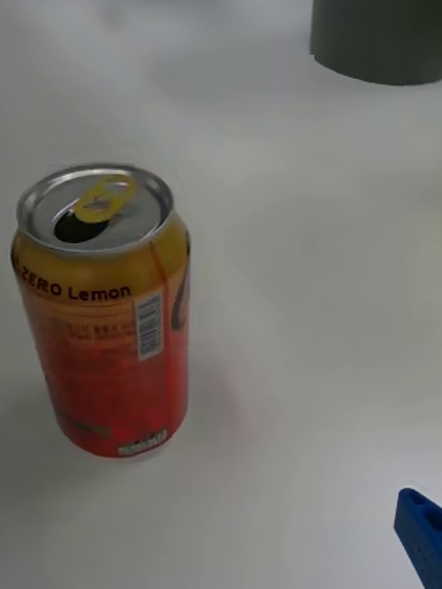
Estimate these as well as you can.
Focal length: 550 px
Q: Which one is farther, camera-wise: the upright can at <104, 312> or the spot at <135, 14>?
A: the spot at <135, 14>
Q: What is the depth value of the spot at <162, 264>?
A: 0.190 m
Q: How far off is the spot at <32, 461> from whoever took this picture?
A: 0.248 m
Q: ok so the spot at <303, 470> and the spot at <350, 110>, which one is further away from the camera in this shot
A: the spot at <350, 110>
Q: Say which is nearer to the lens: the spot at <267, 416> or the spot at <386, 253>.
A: the spot at <267, 416>
